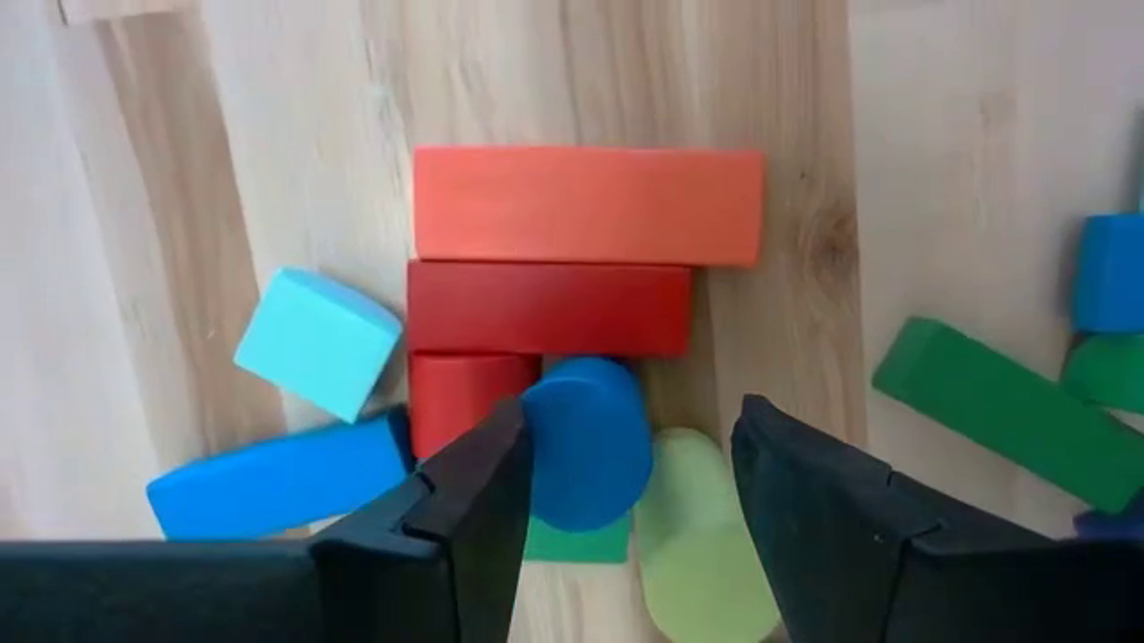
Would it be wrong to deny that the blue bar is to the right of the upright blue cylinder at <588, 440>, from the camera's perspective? no
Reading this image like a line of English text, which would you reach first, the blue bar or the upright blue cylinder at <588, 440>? the blue bar
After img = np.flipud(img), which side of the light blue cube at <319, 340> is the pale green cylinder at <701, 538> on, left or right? right
